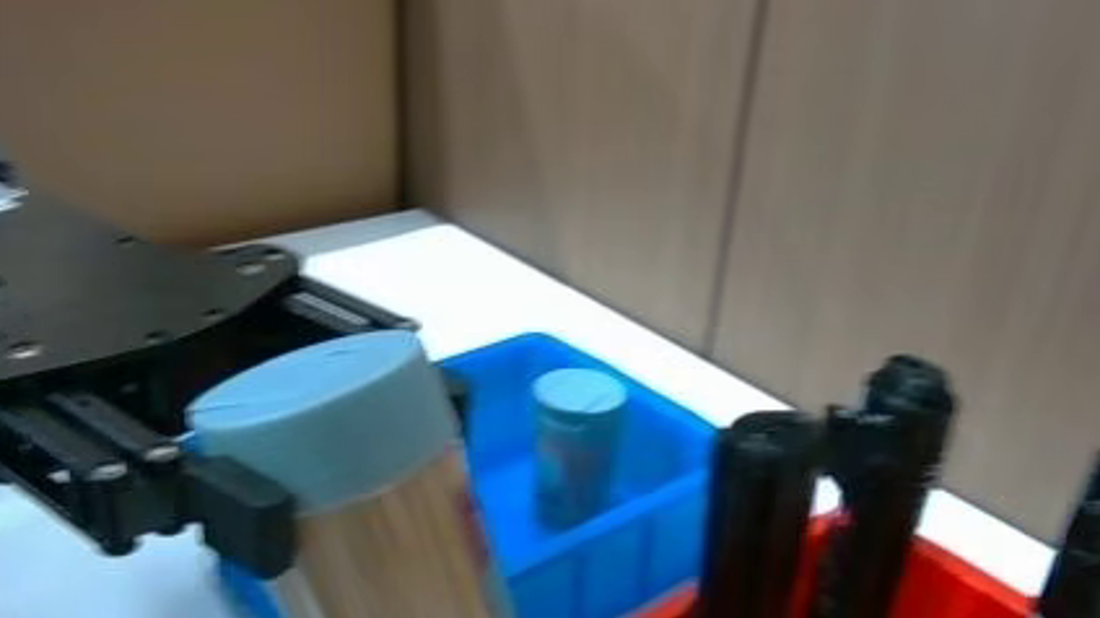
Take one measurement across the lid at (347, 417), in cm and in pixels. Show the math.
Real size ~ 4.1 cm
Opposite edges: (232, 456), (441, 386)
Apparent size = sqrt((441 - 232)**2 + (456 - 386)**2) = 220 px
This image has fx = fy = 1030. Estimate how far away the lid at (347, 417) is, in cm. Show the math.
Depth = focal length * real size / apparent size = 1030 * 4.1 / 220 = 19.2 cm
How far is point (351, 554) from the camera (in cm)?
19.6
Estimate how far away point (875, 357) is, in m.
0.661
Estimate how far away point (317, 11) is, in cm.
84.1
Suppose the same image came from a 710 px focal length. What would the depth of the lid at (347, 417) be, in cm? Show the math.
Depth = focal length * real size / apparent size = 710 * 4.1 / 220 = 13.2 cm
